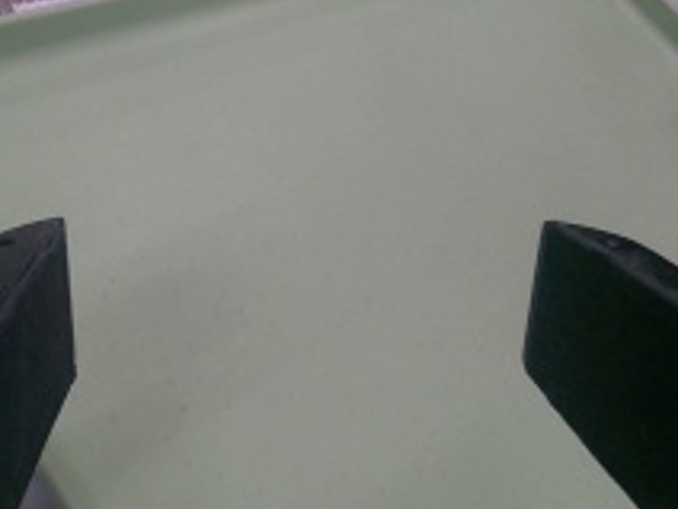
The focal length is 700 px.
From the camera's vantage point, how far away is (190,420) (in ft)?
0.50

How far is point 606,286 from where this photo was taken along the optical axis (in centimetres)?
9.2

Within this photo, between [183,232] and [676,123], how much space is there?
0.847 feet

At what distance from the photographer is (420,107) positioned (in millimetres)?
254

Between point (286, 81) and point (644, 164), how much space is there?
0.544 feet

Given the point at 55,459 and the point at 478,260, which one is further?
the point at 478,260

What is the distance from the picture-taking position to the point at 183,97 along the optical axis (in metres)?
0.20

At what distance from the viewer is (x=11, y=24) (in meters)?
0.17

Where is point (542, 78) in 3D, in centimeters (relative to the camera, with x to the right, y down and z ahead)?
(8.3, -7.3, 30.5)

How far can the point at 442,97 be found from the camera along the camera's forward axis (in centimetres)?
26.4

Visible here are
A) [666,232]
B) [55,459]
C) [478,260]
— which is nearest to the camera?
[55,459]

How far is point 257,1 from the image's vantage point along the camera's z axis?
0.24 m

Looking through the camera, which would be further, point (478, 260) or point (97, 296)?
point (478, 260)

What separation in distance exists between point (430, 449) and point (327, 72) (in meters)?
0.13

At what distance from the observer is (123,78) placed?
193 mm

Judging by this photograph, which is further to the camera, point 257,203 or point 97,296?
point 257,203

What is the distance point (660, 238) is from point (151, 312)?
207mm

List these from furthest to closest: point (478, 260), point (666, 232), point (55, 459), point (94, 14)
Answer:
1. point (666, 232)
2. point (478, 260)
3. point (94, 14)
4. point (55, 459)

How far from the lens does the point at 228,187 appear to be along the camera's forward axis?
0.19 meters

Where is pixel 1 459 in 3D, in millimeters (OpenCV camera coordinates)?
(-36, 22, 70)

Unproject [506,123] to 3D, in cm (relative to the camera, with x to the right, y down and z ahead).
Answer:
(6.2, -5.0, 27.5)

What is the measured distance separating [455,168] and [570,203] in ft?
0.17
